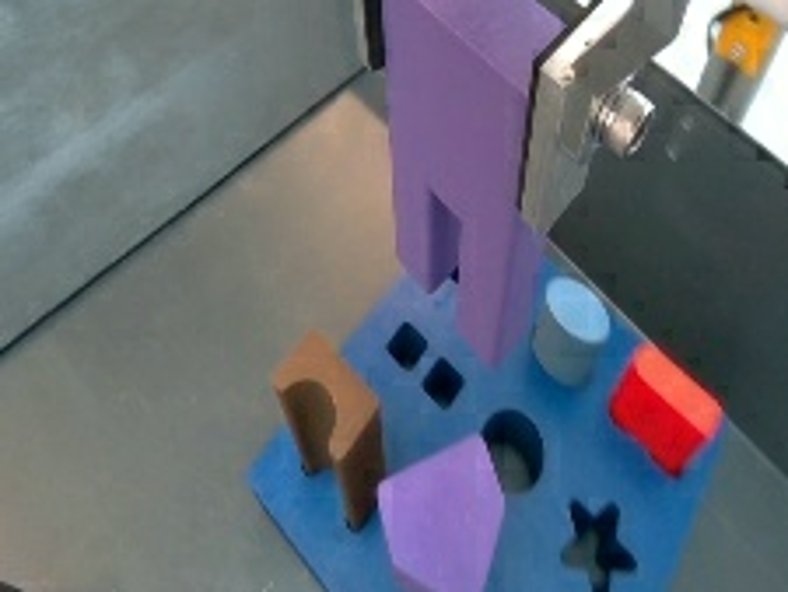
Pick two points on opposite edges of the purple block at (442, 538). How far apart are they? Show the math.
Physical span: about 4.9 cm
Endpoints: (388, 556), (498, 520)
Apparent span = sqrt((498 - 388)^2 + (556 - 520)^2) = 116 px
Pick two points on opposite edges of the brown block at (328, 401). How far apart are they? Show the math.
Physical span: about 9.8 cm
Endpoints: (304, 340), (371, 509)
Apparent span = sqrt((371 - 304)^2 + (509 - 340)^2) = 182 px
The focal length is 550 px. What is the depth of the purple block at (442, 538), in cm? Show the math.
Depth = focal length * physical span / apparent span = 550 * 4.9 / 116 = 23.2 cm
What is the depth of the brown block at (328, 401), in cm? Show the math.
Depth = focal length * physical span / apparent span = 550 * 9.8 / 182 = 29.6 cm
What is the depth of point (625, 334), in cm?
39.7
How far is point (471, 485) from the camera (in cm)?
24.5
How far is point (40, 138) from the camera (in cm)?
43.4
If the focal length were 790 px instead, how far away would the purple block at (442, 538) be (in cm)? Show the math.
Depth = focal length * physical span / apparent span = 790 * 4.9 / 116 = 33.4 cm
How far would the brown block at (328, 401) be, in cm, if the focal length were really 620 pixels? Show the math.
Depth = focal length * physical span / apparent span = 620 * 9.8 / 182 = 33.4 cm
